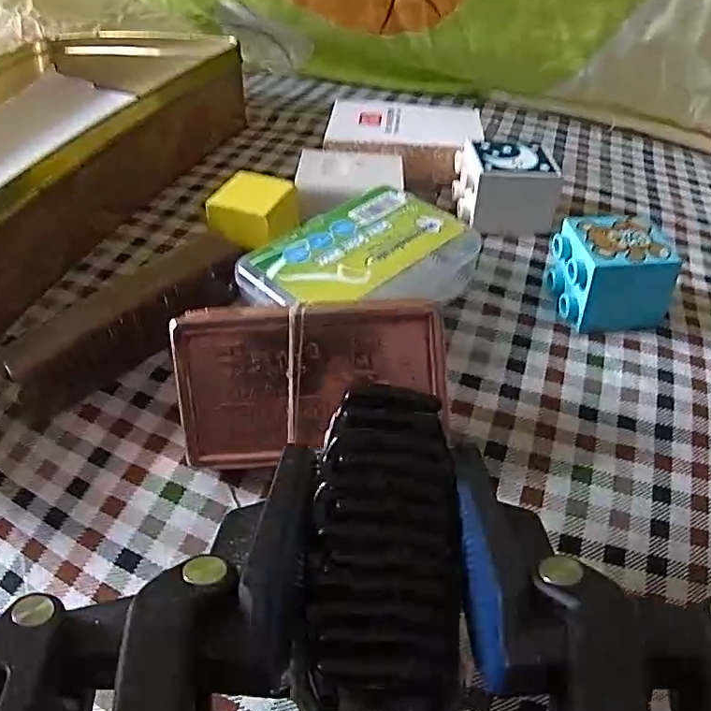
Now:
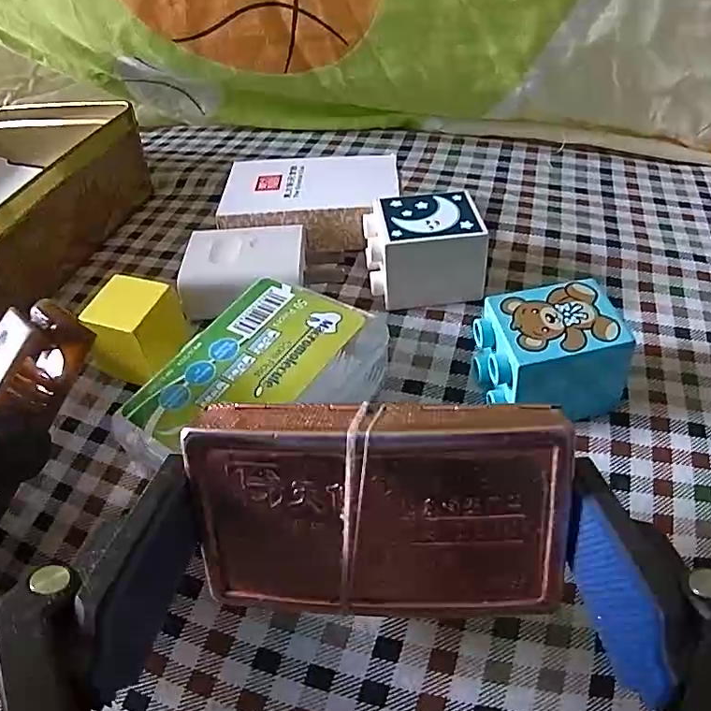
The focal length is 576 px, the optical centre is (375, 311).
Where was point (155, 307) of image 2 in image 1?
[285, 196]
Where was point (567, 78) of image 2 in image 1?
[622, 68]
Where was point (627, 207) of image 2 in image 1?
[665, 182]
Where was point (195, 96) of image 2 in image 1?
[286, 47]
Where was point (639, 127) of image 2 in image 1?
[679, 119]
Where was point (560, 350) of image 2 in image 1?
[626, 260]
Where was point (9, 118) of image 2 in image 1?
[104, 44]
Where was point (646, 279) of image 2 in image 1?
[682, 237]
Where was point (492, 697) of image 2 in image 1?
[573, 528]
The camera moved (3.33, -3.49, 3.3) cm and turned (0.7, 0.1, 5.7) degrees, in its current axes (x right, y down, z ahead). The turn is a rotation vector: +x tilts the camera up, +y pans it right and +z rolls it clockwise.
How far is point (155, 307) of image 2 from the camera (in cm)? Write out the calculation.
Same point in image 1: (285, 196)
Lens distortion: too large to triangulate
Estimated depth ≈ 18.1 cm
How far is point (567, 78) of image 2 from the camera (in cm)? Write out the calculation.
Same point in image 1: (622, 68)
Lens distortion: too large to triangulate
Estimated depth ≈ 26.2 cm
